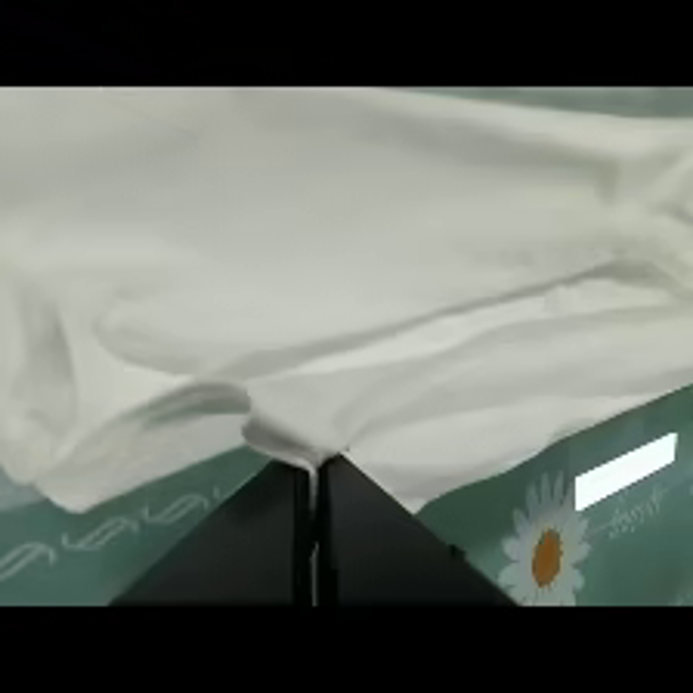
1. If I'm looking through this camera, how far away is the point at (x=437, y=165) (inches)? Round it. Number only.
16
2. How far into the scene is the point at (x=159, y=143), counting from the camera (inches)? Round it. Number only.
12
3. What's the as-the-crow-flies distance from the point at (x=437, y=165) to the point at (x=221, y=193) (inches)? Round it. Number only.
6
